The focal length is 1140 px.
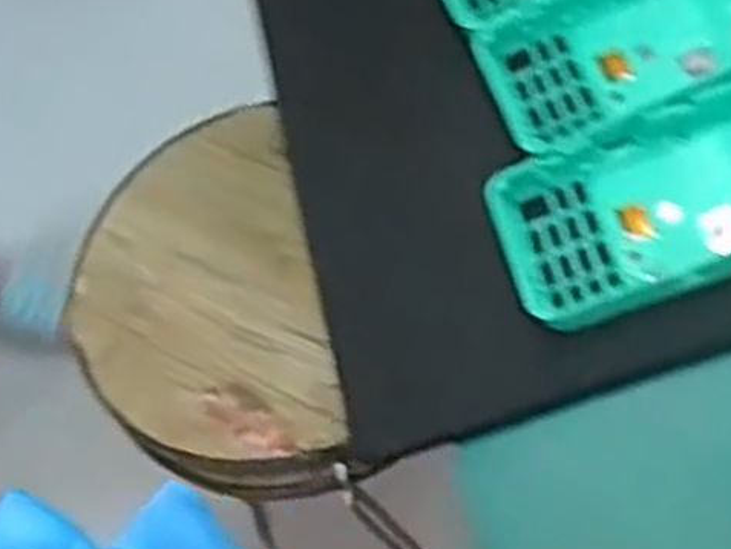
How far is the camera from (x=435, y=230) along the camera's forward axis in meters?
0.49

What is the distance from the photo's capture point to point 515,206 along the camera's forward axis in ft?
1.61

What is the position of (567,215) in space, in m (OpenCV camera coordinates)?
(0.087, -0.026, 0.488)

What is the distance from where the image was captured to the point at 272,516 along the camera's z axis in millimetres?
1163

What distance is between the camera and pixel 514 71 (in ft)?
1.71

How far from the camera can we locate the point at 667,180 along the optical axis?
1.605 feet

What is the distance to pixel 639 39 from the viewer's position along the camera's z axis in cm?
51.5

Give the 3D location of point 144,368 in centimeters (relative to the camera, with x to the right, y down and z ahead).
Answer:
(-14.4, 6.6, 85.3)

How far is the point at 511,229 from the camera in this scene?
47.8cm

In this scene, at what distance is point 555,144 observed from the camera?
49.2cm

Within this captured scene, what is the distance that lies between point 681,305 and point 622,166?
70mm

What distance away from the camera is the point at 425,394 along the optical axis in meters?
0.47

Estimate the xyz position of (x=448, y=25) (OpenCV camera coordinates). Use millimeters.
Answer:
(40, -113, 529)

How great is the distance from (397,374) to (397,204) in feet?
0.24
